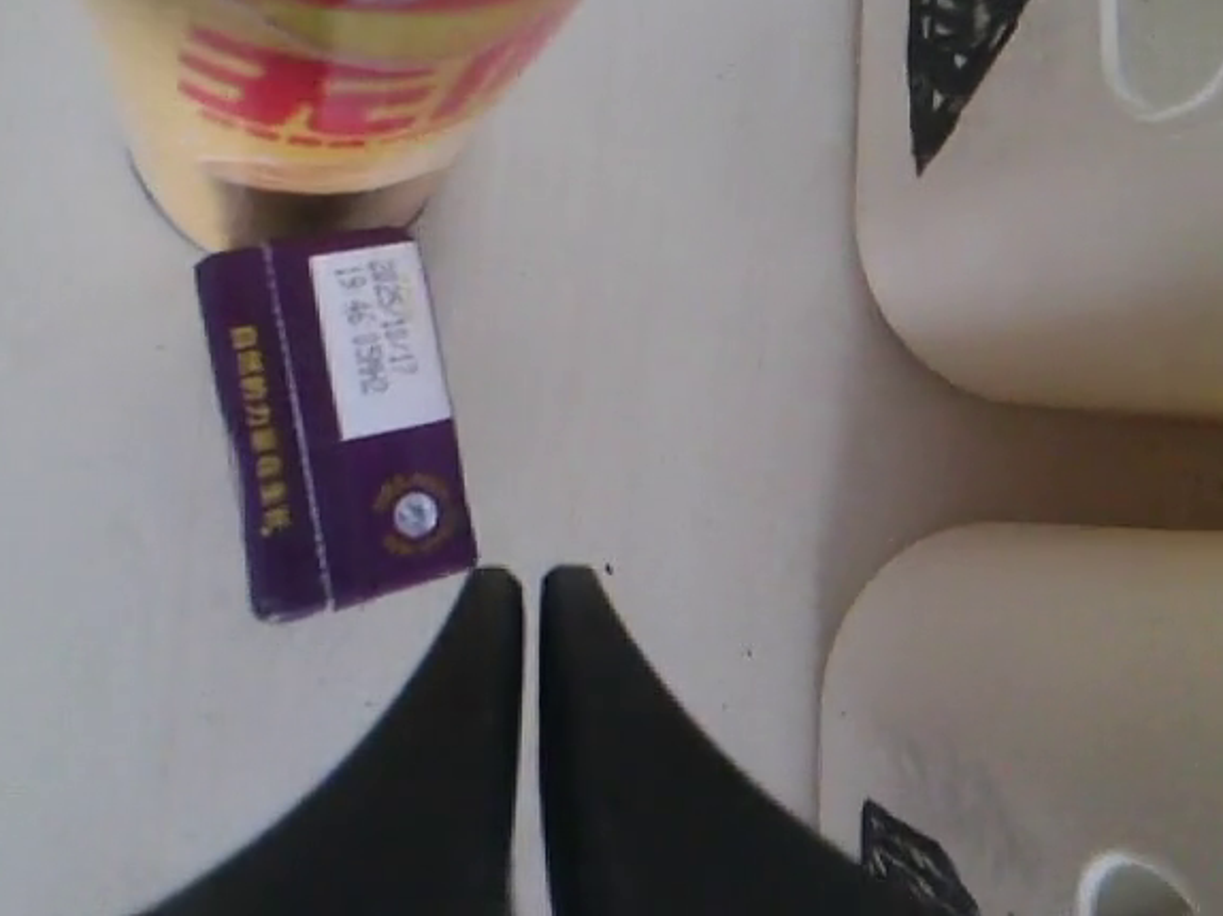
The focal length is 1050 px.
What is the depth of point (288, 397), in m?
0.14
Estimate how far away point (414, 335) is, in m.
0.14
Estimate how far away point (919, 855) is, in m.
0.20
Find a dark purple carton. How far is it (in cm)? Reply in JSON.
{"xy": [322, 335], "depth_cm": 14.0}
